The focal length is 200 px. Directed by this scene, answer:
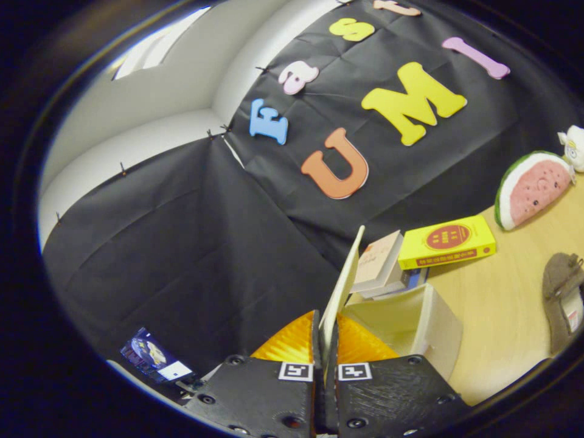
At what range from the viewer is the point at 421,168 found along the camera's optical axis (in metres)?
0.62

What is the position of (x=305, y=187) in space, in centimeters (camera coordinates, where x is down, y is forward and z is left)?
(-19.1, 103.2, -6.6)

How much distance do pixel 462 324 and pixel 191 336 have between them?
1089 millimetres

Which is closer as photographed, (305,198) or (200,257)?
(200,257)

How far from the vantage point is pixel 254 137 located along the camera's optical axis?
109.3cm

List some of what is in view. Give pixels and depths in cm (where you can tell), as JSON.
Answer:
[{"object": "yellow book", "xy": [447, 242], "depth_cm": 38.9}, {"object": "small white plush", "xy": [579, 148]}, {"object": "cream storage box", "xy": [432, 328], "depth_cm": 15.2}, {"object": "watermelon-slice toy", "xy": [532, 188]}, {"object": "wooden table", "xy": [508, 304]}, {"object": "small dark packet", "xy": [155, 358]}]

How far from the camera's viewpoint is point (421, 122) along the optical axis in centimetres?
53.4

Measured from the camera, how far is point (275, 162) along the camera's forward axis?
42.22 inches

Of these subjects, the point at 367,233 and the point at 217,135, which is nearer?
the point at 367,233

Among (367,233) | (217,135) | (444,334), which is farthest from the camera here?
(217,135)

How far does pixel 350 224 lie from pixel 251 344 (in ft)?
2.93

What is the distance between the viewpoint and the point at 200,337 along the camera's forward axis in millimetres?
729

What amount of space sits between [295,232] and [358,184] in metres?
0.46

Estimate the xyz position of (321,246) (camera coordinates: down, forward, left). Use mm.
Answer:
(175, 1090, -164)

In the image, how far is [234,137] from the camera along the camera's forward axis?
1169 millimetres

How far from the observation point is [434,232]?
0.46 m

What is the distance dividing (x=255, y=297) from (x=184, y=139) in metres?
1.31

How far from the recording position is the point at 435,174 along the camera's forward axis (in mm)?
587
